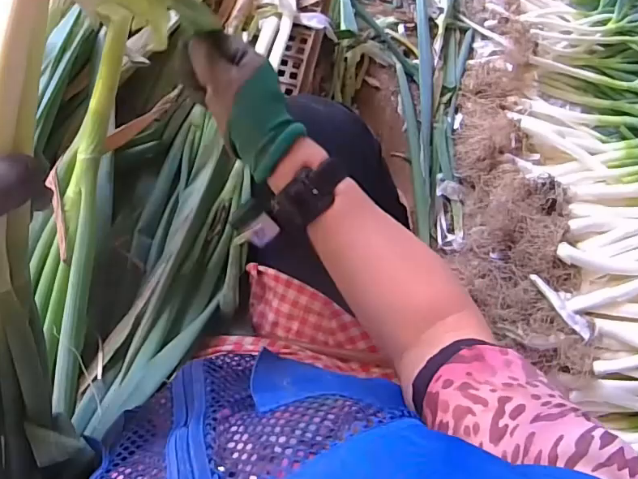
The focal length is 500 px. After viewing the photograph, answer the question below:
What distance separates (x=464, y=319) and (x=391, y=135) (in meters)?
0.640

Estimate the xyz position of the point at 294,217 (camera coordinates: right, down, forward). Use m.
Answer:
(-0.020, -0.018, 0.413)

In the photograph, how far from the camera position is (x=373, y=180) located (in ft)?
1.889

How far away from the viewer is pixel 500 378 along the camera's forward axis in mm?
294

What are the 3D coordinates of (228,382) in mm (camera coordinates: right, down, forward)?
(-64, 107, 361)

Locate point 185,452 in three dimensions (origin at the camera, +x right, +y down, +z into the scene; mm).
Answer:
(-68, 121, 256)

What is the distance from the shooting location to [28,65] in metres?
0.235

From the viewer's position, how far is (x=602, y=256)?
27.80 inches

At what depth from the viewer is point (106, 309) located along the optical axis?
0.461 meters

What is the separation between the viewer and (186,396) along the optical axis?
0.343 m

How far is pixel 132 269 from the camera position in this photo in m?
0.502

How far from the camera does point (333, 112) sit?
1.801 feet

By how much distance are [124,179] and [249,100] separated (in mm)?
241

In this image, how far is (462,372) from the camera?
305 millimetres
